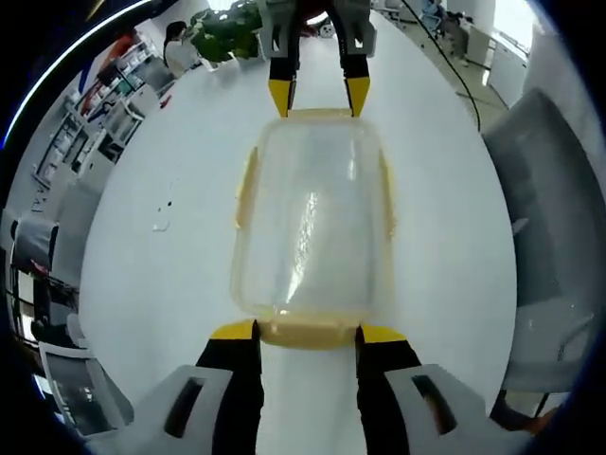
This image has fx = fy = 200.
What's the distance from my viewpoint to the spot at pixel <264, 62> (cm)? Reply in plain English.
Looking through the camera, the spot at pixel <264, 62> is about 48.4cm away.
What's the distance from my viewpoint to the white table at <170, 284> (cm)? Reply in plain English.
Looking through the camera, the white table at <170, 284> is about 26.3cm away.
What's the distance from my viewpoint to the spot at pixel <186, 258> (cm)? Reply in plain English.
Looking through the camera, the spot at pixel <186, 258> is about 27.3cm away.
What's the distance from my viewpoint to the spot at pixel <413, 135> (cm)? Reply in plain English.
Looking through the camera, the spot at pixel <413, 135> is about 26.7cm away.
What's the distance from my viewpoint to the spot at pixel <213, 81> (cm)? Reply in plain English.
Looking through the camera, the spot at pixel <213, 81> is about 52.3cm away.
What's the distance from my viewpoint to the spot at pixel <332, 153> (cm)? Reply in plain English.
Looking through the camera, the spot at pixel <332, 153> is about 20.7cm away.
